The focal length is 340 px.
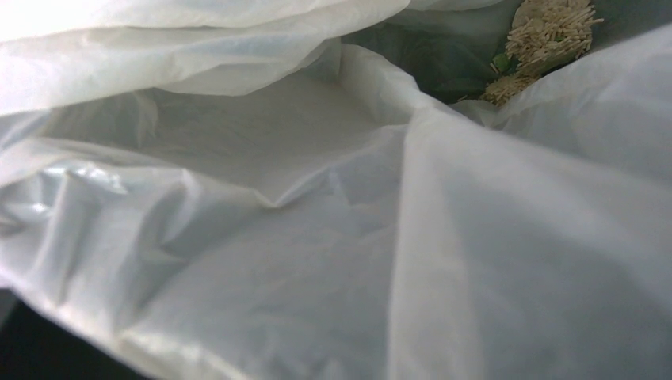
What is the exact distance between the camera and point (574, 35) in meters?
0.182

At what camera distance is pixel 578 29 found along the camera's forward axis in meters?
0.182

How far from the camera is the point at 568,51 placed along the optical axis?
0.608ft

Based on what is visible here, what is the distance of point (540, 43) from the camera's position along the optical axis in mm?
186
